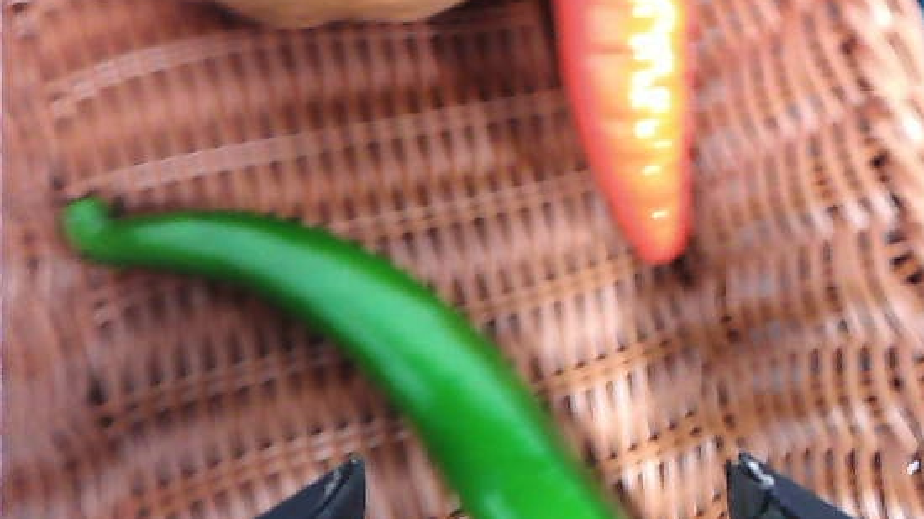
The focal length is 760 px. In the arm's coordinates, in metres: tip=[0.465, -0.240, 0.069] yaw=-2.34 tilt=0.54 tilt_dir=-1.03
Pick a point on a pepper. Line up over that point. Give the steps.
Pepper: pixel (489, 430)
Going straight down, the gripper lands at: (541, 480)
Error right in the image ~ -0.010 m
Error up in the image ~ 0.009 m
Image right, in the arm's axes = (cos(yaw), sin(yaw)) = (cos(-2.34), sin(-2.34)) = (-0.696, -0.718)
Image up, in the arm's axes = (-sin(yaw), cos(yaw)) = (0.718, -0.696)
Move = error right * image right + error up * image up = -0.010 * (-0.696, -0.718) + 0.009 * (0.718, -0.696) = (0.013, 0.001) m
New position = tip + move = (0.465, -0.240) + (0.013, 0.001) = (0.478, -0.239) m
Length of the move = sqrt(0.013**2 + 0.001**2) = 0.013 m
Lined up before the move (within 0.02 m)? 0.013 < 0.02, so yes
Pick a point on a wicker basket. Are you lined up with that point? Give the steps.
Wicker basket: pixel (792, 309)
Going straight down, the gripper lands at: (541, 480)
Error right in the image ~ 0.056 m
Error up in the image ~ 0.035 m
Image right, in the arm's axes = (cos(yaw), sin(yaw)) = (cos(-2.34), sin(-2.34)) = (-0.696, -0.718)
Image up, in the arm's axes = (-sin(yaw), cos(yaw)) = (0.718, -0.696)
Move = error right * image right + error up * image up = 0.056 * (-0.696, -0.718) + 0.035 * (0.718, -0.696) = (-0.014, -0.065) m
New position = tip + move = (0.465, -0.240) + (-0.014, -0.065) = (0.451, -0.305) m
Length of the move = sqrt((-0.014)**2 + (-0.065)**2) = 0.066 m
Lined up (within 0.02 m)? 0.066 >= 0.02, so no
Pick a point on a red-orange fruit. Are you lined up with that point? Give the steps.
Red-orange fruit: pixel (630, 76)
Going straight down, the gripper lands at: (541, 480)
Error right in the image ~ 0.018 m
Error up in the image ~ 0.082 m
Image right, in the arm's axes = (cos(yaw), sin(yaw)) = (cos(-2.34), sin(-2.34)) = (-0.696, -0.718)
Image up, in the arm's axes = (-sin(yaw), cos(yaw)) = (0.718, -0.696)
Move = error right * image right + error up * image up = 0.018 * (-0.696, -0.718) + 0.082 * (0.718, -0.696) = (0.046, -0.070) m
New position = tip + move = (0.465, -0.240) + (0.046, -0.070) = (0.511, -0.310) m
Length of the move = sqrt(0.046**2 + (-0.070)**2) = 0.084 m
Lined up (within 0.02 m)? 0.084 >= 0.02, so no
